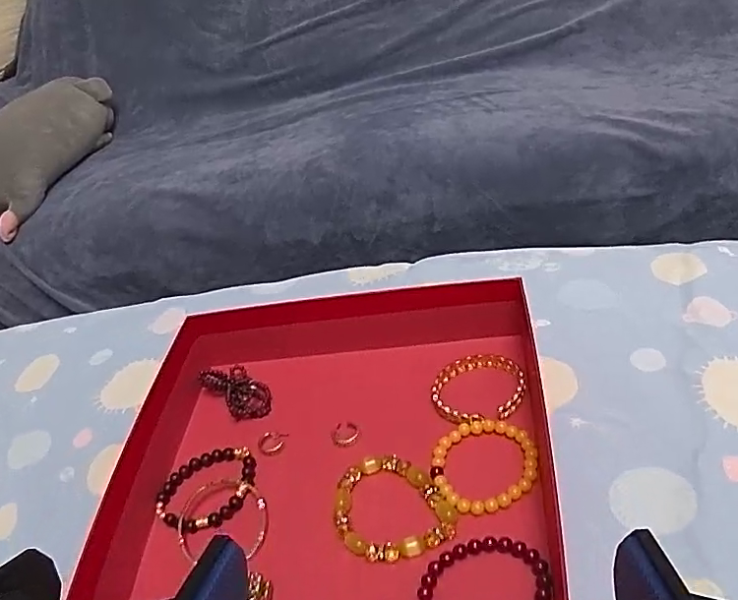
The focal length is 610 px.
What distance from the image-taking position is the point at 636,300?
16.81 inches

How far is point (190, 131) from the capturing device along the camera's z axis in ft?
3.960

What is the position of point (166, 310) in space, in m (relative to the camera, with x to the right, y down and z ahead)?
(-0.191, 0.006, 0.558)

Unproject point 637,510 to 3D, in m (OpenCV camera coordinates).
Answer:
(0.139, 0.107, 0.283)

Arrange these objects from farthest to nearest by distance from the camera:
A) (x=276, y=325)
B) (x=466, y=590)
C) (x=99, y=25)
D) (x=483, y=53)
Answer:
(x=99, y=25), (x=483, y=53), (x=276, y=325), (x=466, y=590)

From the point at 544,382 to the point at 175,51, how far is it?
1287 mm

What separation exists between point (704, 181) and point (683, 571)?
74.3cm

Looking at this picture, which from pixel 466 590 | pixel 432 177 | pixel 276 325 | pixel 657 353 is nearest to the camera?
pixel 466 590

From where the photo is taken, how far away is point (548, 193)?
86.7cm

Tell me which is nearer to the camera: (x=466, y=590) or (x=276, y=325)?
(x=466, y=590)

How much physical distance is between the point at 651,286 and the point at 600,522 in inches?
8.80

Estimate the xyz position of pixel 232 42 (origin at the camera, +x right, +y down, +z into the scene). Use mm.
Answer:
(-311, -581, 1264)

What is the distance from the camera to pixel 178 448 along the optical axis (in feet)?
1.284

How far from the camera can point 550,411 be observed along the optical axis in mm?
354

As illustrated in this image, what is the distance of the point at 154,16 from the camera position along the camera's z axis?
1335mm

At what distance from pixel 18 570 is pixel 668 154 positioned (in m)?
0.924

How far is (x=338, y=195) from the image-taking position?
0.914 meters

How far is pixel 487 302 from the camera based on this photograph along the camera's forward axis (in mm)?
402

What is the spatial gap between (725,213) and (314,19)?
0.884 meters

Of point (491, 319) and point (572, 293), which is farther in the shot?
point (572, 293)

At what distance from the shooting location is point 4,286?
1028 millimetres

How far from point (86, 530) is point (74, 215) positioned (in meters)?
0.814

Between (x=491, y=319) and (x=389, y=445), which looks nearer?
(x=389, y=445)
